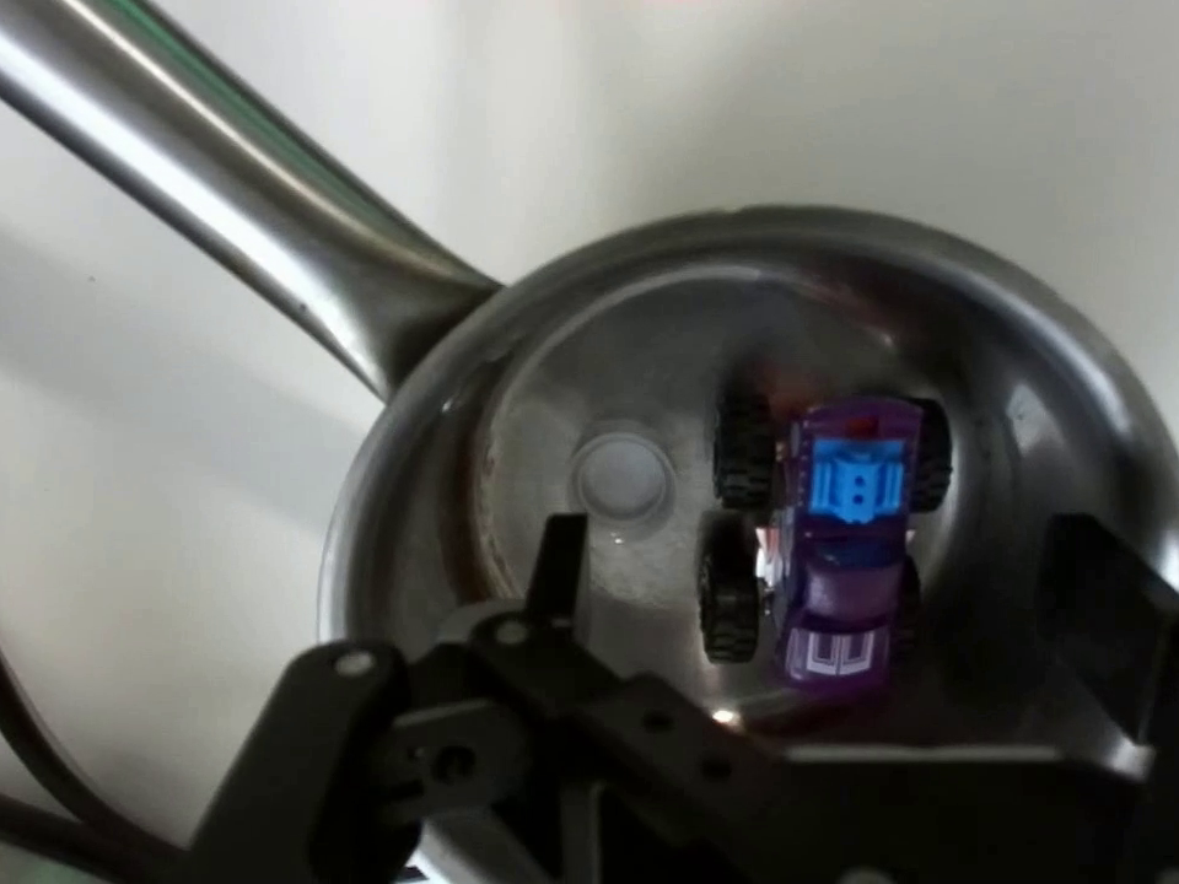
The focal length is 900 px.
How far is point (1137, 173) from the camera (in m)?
0.207
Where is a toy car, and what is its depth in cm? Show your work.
Pixel: (832, 486)
Edges: (805, 688), (839, 399)
Apparent span = √((839 - 805)² + (688 - 399)²) = 291 px
Real span ≈ 6.5 cm
Distance = focal length · real span / apparent span = 900 · 6.5 / 291 = 20.1 cm
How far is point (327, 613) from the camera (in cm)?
15.7
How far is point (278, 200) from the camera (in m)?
0.134
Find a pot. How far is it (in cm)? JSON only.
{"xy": [548, 378], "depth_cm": 22.4}
